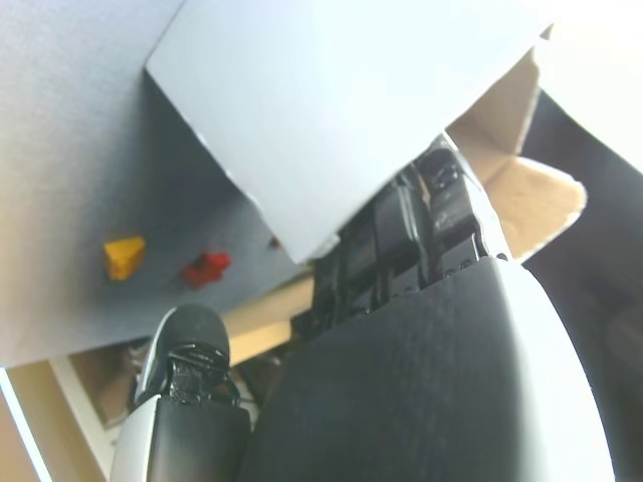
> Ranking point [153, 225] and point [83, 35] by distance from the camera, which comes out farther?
point [153, 225]
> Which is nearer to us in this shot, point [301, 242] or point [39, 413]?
point [301, 242]
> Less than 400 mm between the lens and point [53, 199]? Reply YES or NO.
YES
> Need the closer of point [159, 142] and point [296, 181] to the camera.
point [296, 181]
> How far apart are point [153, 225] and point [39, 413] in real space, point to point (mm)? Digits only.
440
